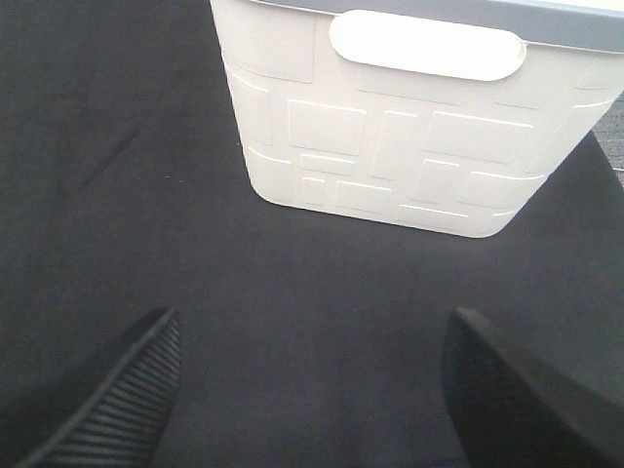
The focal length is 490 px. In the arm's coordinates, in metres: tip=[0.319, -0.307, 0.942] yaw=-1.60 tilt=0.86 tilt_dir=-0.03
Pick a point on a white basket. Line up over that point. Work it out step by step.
White basket: pixel (409, 128)
Spot straight below the gripper: (303, 429)
Gap right in the image ≈ 0.061 m
Gap up in the image ≈ 0.153 m
Image right, in the arm's axes = (cos(yaw), sin(yaw)) = (cos(-1.60), sin(-1.60)) = (-0.029, -1.000)
Image up, in the arm's axes = (-sin(yaw), cos(yaw)) = (1.000, -0.029)
Move = gap right × image right + gap up × image up = 0.061 × (-0.029, -1.000) + 0.153 × (1.000, -0.029) = (0.151, -0.065) m
Target = tip + move = (0.319, -0.307) + (0.151, -0.065) = (0.470, -0.372) m
Length of the move = √(0.151² + (-0.065)²) = 0.164 m
Lined up before the move (within 0.02 m)? 0.164 ≥ 0.02, so no
